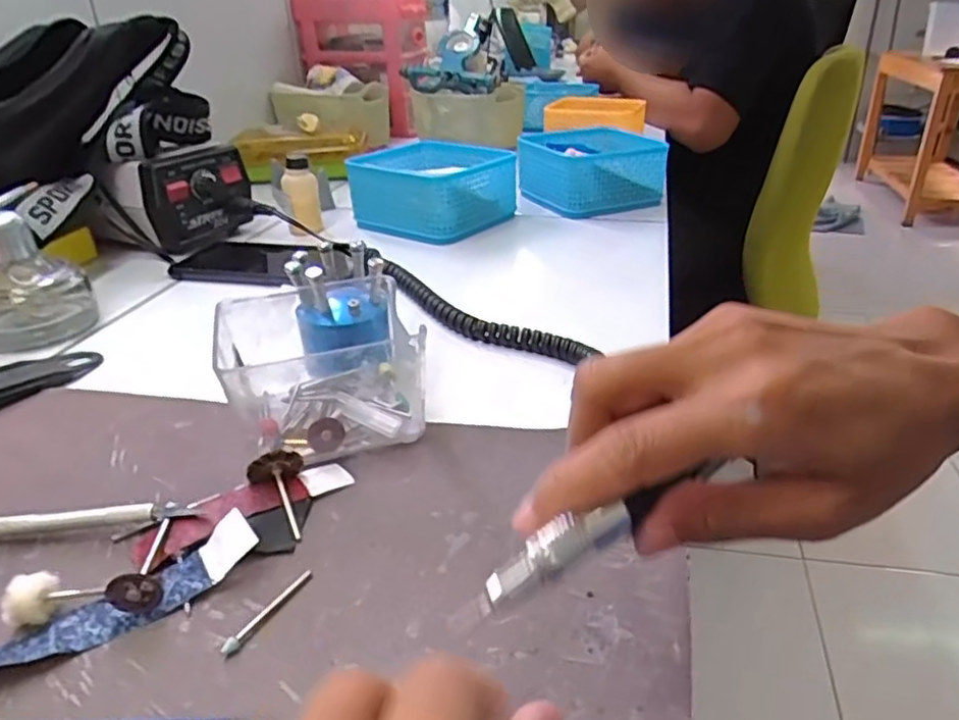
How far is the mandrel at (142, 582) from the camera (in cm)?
25.8
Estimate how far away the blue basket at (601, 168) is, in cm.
73.5
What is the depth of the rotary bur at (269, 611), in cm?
24.6
